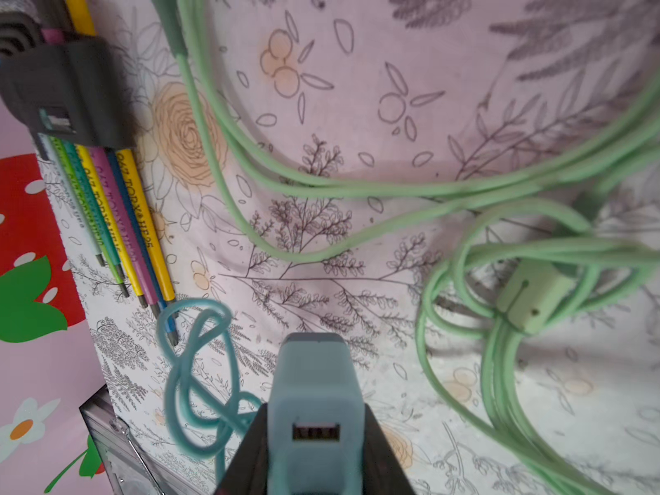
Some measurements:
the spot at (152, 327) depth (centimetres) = 18.7
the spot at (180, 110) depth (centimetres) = 10.7
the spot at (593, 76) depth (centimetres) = 6.9
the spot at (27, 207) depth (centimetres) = 20.3
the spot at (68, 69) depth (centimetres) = 9.6
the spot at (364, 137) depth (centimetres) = 9.0
